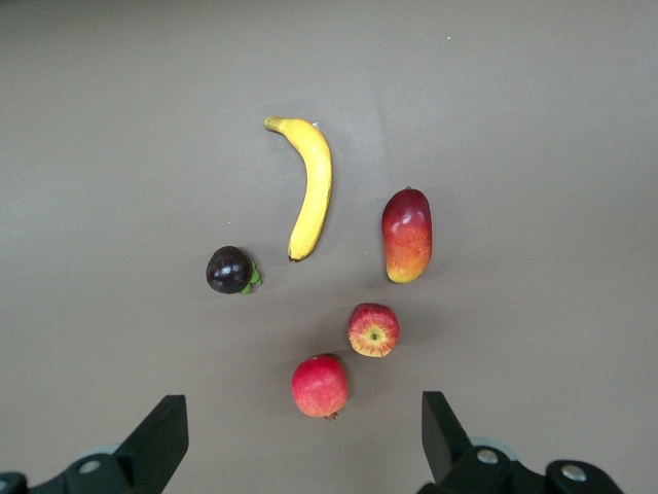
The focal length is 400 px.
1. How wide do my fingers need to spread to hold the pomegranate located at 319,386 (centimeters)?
Roughly 7.5 centimeters.
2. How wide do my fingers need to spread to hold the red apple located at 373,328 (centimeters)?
Roughly 6.5 centimeters.
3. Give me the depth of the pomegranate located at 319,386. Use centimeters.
Roughly 51.3 centimeters.
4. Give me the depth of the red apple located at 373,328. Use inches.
Roughly 19.6 inches.
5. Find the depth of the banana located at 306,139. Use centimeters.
Roughly 50.4 centimeters.
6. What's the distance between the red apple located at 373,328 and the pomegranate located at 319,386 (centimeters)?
Roughly 10.4 centimeters.
